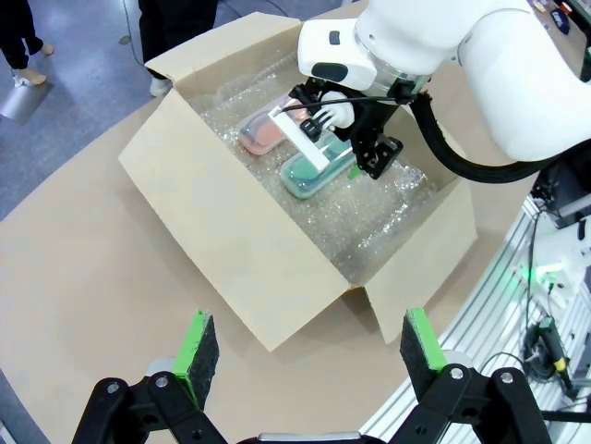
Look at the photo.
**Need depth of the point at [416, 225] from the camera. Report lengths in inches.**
16.7 inches

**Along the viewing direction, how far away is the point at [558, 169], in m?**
1.800 metres

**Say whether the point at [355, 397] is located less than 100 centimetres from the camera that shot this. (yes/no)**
Yes

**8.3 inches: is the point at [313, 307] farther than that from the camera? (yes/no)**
Yes

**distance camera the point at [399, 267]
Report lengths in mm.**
388 millimetres

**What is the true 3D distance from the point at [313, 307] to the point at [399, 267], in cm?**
11.4 centimetres

